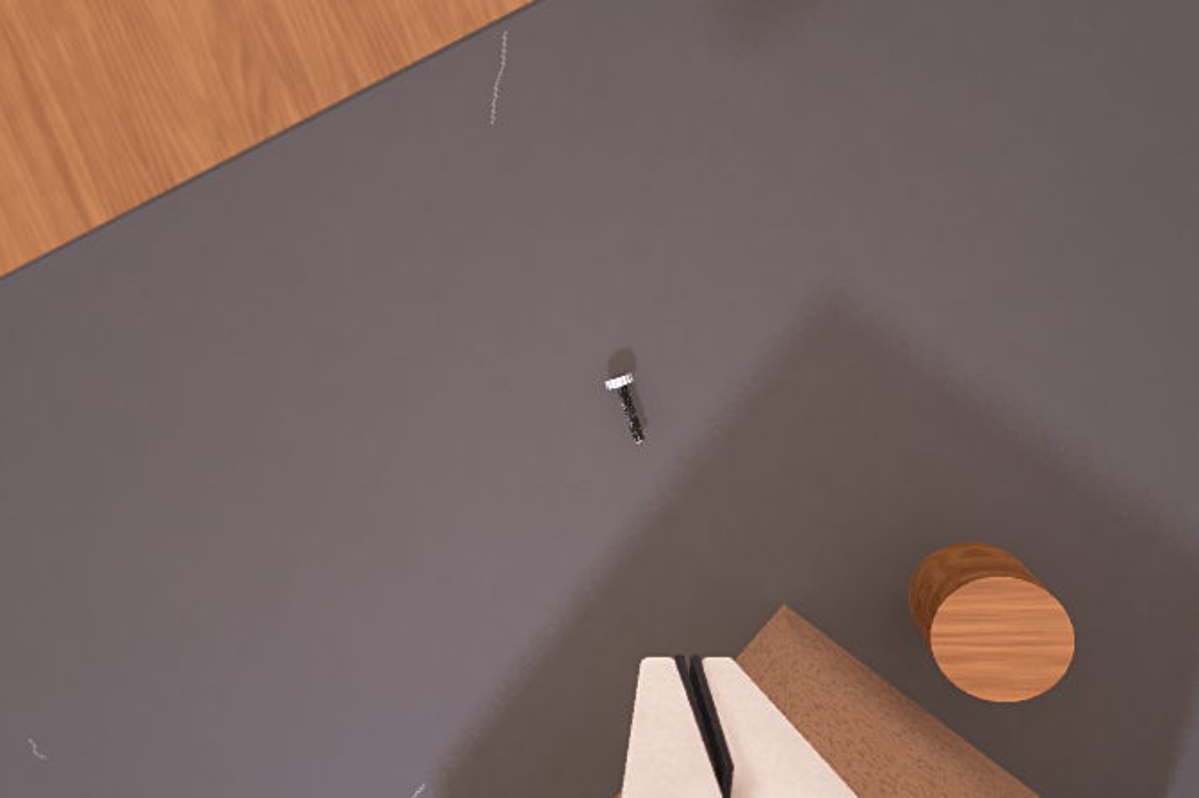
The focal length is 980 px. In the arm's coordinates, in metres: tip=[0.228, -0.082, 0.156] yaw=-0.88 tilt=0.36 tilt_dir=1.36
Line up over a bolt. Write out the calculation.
Bolt: pixel (628, 403)
Spot straight below the gripper: (698, 490)
Error right in the image ≈ -0.018 m
Error up in the image ≈ 0.022 m
Image right, in the arm's axes = (cos(yaw), sin(yaw)) = (cos(-0.88), sin(-0.88)) = (0.637, -0.771)
Image up, in the arm's axes = (-sin(yaw), cos(yaw)) = (0.771, 0.637)
Move = error right * image right + error up * image up = -0.018 * (0.637, -0.771) + 0.022 * (0.771, 0.637) = (0.005, 0.028) m
Goal = tip + move = (0.228, -0.082) + (0.005, 0.028) = (0.233, -0.054) m
Distance to move = sqrt(0.005^2 + 0.028^2) = 0.028 m
Lined up to begin with (within 0.02 m)? 0.028 >= 0.02, so no
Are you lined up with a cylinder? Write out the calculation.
Cylinder: pixel (991, 622)
Spot straight below the gripper: (698, 490)
Error right in the image ≈ 0.062 m
Error up in the image ≈ -0.020 m
Image right, in the arm's axes = (cos(yaw), sin(yaw)) = (cos(-0.88), sin(-0.88)) = (0.637, -0.771)
Image up, in the arm's axes = (-sin(yaw), cos(yaw)) = (0.771, 0.637)
Move = error right * image right + error up * image up = 0.062 * (0.637, -0.771) + (-0.020) * (0.771, 0.637) = (0.024, -0.061) m
Goal = tip + move = (0.228, -0.082) + (0.024, -0.061) = (0.252, -0.143) m
Distance to move = sqrt(0.024^2 + (-0.061)^2) = 0.066 m
Lined up (within 0.02 m)? 0.066 >= 0.02, so no
